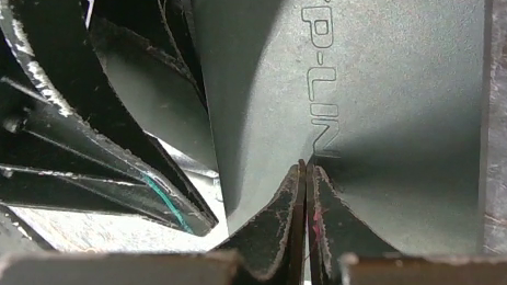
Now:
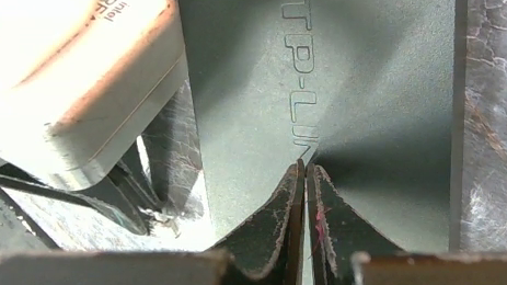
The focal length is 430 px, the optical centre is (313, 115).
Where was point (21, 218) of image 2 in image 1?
[17, 224]
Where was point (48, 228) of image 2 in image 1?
[43, 231]
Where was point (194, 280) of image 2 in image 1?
on the gripper
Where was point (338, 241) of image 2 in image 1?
on the gripper
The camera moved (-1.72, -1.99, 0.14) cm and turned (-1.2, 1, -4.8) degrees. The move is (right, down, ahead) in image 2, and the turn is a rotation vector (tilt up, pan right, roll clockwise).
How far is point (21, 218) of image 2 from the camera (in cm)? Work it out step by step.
In image 1: (17, 224)
Lens distortion: small
With the camera's turn undone = (17, 224) rotated by (1.2, -1, 4.8) degrees = (-1, 190)
Disparity in y = 190 − 218 = -28 px
Pixels from centre = 190 − 115 = 75 px
Depth = (focal length × move down − pixels from centre × move ahead) ÷ disparity = (430 × (-1.99) − 75 × 0.14) ÷ (-28) = (-855.7 − 10.5) ÷ (-28) = -866.2 ÷ (-28) = 30.9 cm
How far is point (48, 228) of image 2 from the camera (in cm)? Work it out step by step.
In image 1: (43, 231)
Lens distortion: small
With the camera's turn undone = (43, 231) rotated by (1.2, -1, 4.8) degrees = (25, 199)
Disparity in y = 199 − 228 = -29 px
Pixels from centre = 199 − 115 = 84 px
Depth = (focal length × move down − pixels from centre × move ahead) ÷ disparity = (430 × (-1.99) − 84 × 0.14) ÷ (-29) = (-855.7 − 11.76) ÷ (-29) = -867.46 ÷ (-29) = 29.9 cm
